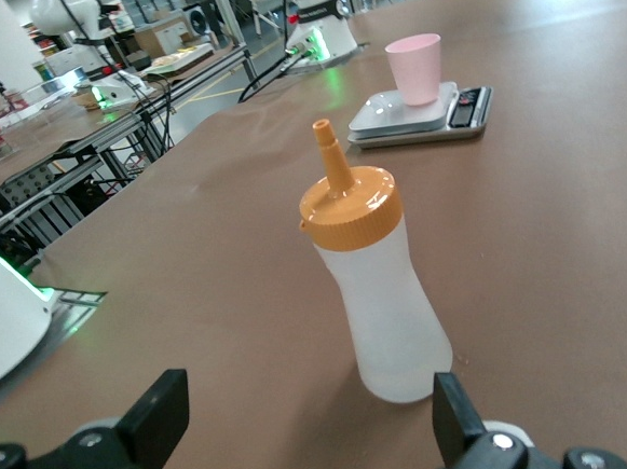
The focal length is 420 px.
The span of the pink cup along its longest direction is 10 centimeters.
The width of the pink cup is 7 centimeters.
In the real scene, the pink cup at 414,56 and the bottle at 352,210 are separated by 43 centimeters, point to point.
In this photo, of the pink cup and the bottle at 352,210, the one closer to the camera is the bottle.
